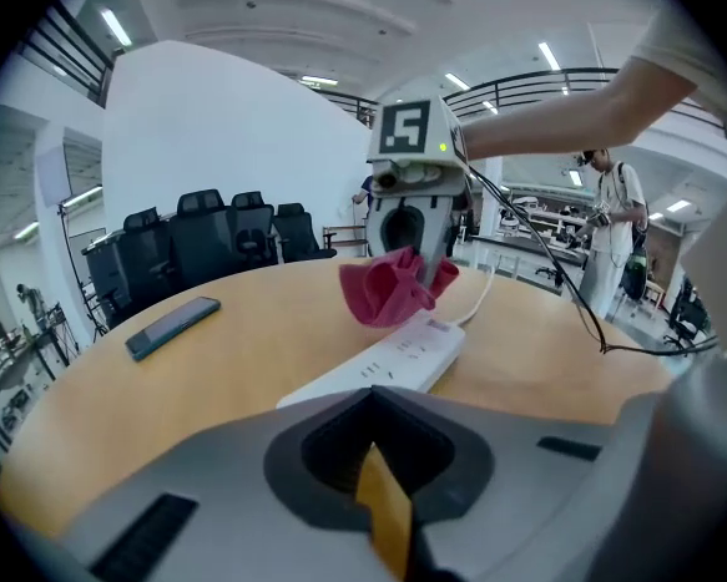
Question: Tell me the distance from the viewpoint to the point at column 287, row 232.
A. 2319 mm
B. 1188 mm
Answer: A

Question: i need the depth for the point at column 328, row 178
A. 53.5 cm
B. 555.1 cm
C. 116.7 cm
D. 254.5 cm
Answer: D

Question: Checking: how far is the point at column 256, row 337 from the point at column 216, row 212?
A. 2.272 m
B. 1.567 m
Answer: B

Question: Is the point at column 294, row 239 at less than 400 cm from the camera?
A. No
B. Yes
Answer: B

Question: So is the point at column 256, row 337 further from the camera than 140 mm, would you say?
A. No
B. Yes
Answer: B

